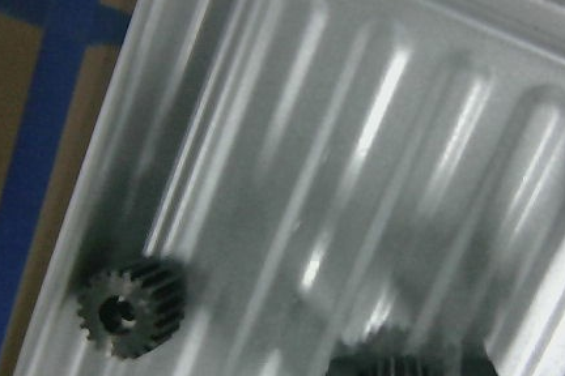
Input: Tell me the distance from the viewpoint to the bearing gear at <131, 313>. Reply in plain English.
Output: As far as I can tell, the bearing gear at <131, 313> is 0.141 meters from the camera.
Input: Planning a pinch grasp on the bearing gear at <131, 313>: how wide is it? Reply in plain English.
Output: Side to side, the width of the bearing gear at <131, 313> is about 0.024 meters.
